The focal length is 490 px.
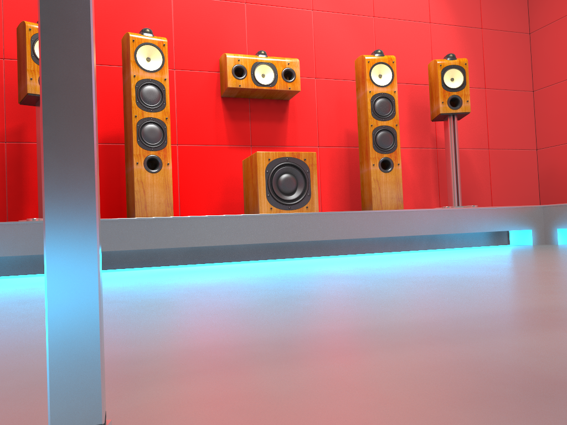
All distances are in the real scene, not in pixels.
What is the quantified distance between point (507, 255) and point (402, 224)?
635 mm

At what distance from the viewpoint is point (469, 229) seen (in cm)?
296

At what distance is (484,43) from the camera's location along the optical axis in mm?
4042

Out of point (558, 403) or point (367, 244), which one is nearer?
point (558, 403)

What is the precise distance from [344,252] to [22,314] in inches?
80.1

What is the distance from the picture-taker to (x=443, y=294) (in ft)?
3.75

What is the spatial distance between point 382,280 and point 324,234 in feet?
3.85

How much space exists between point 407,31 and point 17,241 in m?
3.10

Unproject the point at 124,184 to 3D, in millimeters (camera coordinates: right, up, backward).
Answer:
(-1003, 180, -3103)

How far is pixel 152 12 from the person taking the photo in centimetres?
321

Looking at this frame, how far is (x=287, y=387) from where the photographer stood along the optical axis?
520mm

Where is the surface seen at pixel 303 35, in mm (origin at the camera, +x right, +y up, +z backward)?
(142, 1278, -3536)

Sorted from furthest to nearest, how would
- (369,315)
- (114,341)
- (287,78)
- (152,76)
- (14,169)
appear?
(287,78) → (14,169) → (152,76) → (369,315) → (114,341)

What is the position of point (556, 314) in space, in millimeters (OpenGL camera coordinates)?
(473, -177, -849)

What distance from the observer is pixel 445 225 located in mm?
2907

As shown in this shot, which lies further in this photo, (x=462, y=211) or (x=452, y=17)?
(x=452, y=17)

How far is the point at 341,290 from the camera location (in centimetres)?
130

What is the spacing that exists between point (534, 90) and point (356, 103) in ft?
5.55

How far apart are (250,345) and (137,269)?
1.82 metres

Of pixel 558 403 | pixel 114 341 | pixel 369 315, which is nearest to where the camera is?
pixel 558 403

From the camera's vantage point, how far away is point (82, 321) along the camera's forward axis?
238 mm

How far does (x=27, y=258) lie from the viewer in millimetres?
2383
